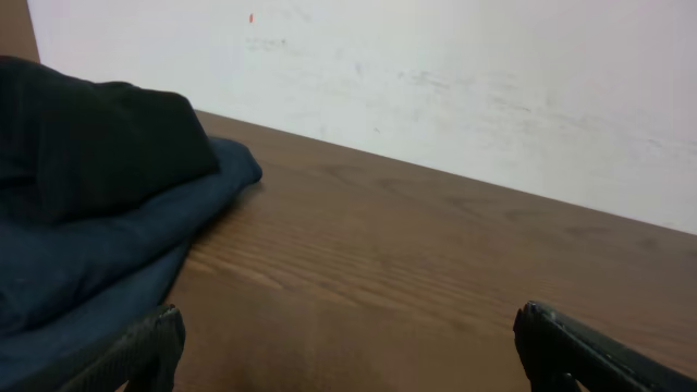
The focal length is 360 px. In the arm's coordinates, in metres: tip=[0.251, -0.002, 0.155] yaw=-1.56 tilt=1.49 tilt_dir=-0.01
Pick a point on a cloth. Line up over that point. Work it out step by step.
Cloth: pixel (105, 142)
Going straight down, the gripper lands: below the image
Offset right in the image ~ -0.171 m
Offset up in the image ~ 0.178 m
Image right, in the arm's axes = (cos(yaw), sin(yaw)) = (cos(-1.56), sin(-1.56)) = (0.011, -1.000)
Image up, in the arm's axes = (-sin(yaw), cos(yaw)) = (1.000, 0.011)
Move = offset right * image right + offset up * image up = -0.171 * (0.011, -1.000) + 0.178 * (1.000, 0.011) = (0.176, 0.173) m
Goal = tip + move = (0.251, -0.002) + (0.176, 0.173) = (0.427, 0.171) m
Distance to move = sqrt(0.176**2 + 0.173**2) = 0.247 m
Lined up to begin with (within 0.02 m)? 0.247 >= 0.02, so no
